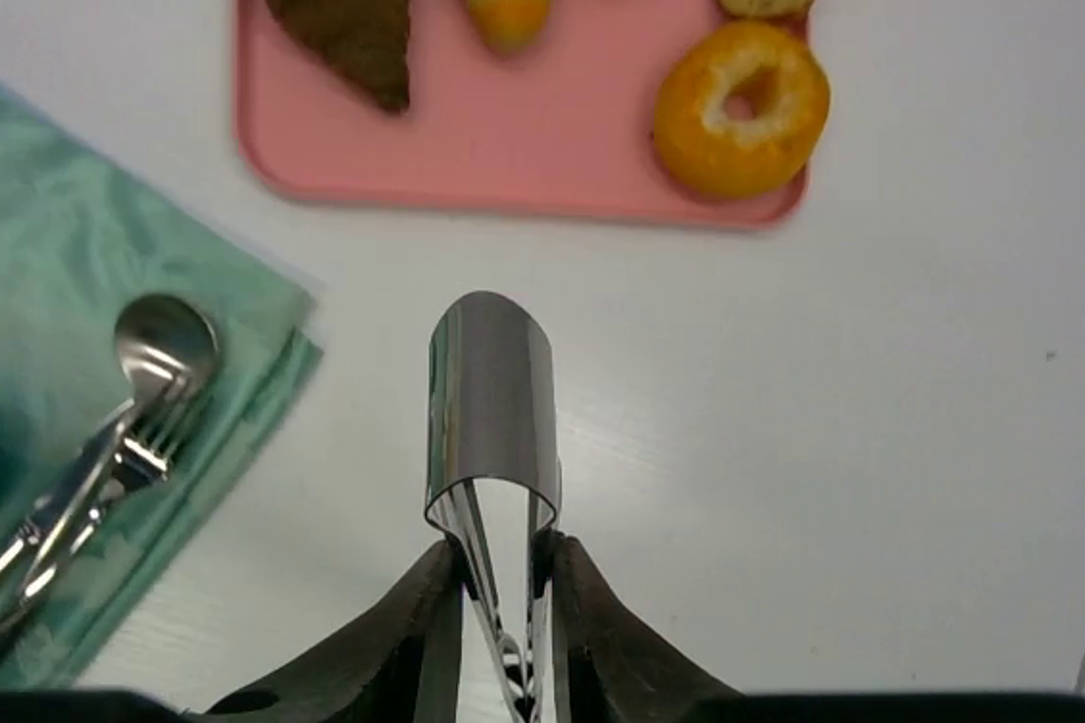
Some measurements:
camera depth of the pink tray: 397 millimeters.
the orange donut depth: 384 millimeters.
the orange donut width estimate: 84 millimeters.
